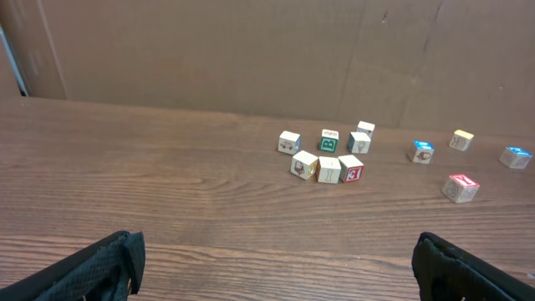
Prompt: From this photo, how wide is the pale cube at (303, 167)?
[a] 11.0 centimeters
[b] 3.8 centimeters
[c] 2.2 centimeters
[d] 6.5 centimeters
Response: b

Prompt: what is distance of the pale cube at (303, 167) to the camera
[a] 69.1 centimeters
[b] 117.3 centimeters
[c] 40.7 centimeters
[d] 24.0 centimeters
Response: c

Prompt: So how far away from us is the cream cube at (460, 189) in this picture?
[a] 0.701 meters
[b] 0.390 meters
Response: b

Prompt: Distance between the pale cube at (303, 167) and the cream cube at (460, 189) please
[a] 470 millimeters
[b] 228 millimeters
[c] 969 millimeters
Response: b

